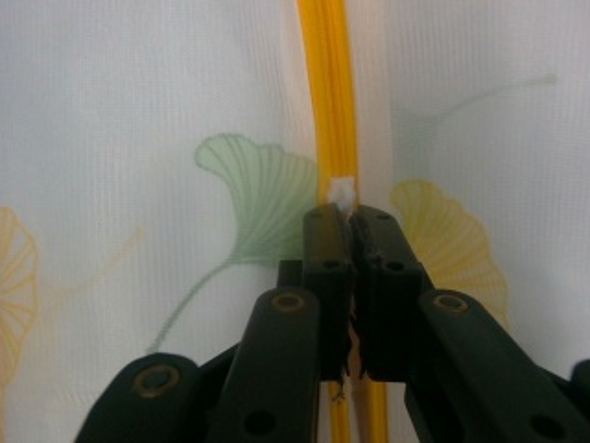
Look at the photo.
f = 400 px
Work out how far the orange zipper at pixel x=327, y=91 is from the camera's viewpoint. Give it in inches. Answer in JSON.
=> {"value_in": 3.8}
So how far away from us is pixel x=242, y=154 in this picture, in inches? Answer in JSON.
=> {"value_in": 3.9}
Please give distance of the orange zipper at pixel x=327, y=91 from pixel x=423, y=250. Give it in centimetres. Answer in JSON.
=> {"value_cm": 4.9}
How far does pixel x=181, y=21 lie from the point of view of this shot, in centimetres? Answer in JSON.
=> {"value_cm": 11.4}
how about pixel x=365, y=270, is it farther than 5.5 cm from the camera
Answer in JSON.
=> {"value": true}
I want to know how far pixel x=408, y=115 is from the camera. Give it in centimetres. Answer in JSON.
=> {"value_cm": 10.1}
